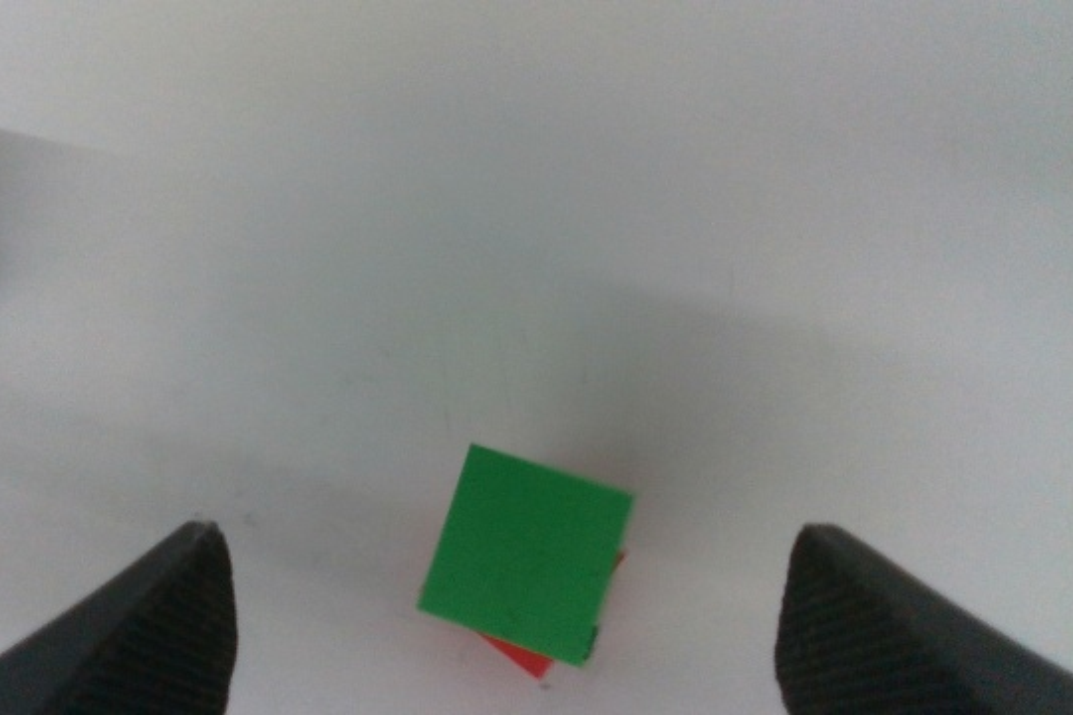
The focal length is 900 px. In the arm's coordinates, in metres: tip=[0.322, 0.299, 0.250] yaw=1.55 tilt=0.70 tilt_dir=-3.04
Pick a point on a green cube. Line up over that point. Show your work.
Green cube: at (533, 527)
Spot straight below the gripper: (529, 636)
Error right in the image ≈ 0.001 m
Error up in the image ≈ 0.029 m
Image right, in the arm's axes = (cos(yaw), sin(yaw)) = (cos(1.55), sin(1.55)) = (0.021, 1.000)
Image up, in the arm's axes = (-sin(yaw), cos(yaw)) = (-1.000, 0.021)
Move = error right × image right + error up × image up = 0.001 × (0.021, 1.000) + 0.029 × (-1.000, 0.021) = (-0.029, 0.002) m
Goal = tip + move = (0.322, 0.299) + (-0.029, 0.002) = (0.293, 0.301) m
Distance to move = √((-0.029)² + 0.002²) = 0.029 m
Lined up already (within 0.02 m)? 0.029 ≥ 0.02, so no
